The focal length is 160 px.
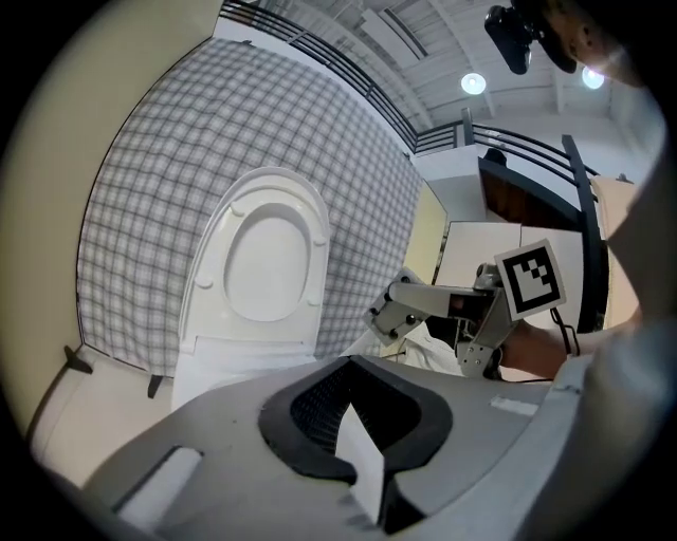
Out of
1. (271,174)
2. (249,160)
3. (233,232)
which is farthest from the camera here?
(249,160)

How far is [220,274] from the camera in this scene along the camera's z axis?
31.6 centimetres

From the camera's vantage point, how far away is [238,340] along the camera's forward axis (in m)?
0.348

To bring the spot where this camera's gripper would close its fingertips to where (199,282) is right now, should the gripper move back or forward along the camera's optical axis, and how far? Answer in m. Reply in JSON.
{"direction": "forward", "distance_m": 0.174}

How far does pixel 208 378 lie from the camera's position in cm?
24.0

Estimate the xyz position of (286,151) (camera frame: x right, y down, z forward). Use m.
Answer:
(-0.237, -0.524, 0.577)

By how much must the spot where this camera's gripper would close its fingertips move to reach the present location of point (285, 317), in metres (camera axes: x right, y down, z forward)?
(-0.162, 0.073, 0.309)

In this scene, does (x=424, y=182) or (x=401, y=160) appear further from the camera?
(x=424, y=182)

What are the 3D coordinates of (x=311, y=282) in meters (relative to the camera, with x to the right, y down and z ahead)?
(-0.089, 0.032, 0.478)

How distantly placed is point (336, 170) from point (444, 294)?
811mm

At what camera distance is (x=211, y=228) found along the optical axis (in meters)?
0.302

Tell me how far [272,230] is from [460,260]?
6.271 ft

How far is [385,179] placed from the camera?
96.2 cm

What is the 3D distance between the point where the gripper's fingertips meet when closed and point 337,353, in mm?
1016

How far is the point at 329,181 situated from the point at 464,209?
256.9cm

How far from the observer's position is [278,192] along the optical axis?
39.9 cm

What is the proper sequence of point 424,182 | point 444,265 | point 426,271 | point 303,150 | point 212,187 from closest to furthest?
point 212,187
point 303,150
point 424,182
point 426,271
point 444,265

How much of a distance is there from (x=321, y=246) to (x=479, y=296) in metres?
0.426

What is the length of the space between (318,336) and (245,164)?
2.996ft

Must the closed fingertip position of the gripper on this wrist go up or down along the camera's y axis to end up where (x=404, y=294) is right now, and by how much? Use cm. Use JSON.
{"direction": "up", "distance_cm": 2.7}

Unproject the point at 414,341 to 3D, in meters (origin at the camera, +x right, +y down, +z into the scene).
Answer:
(0.580, 0.555, 1.145)

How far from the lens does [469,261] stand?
1.484m

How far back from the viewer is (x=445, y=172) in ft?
6.008

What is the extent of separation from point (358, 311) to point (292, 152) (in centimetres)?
95.6

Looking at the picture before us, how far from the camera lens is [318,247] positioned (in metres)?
0.486

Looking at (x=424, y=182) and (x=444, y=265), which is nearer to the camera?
(x=424, y=182)

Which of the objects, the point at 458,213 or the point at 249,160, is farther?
the point at 458,213
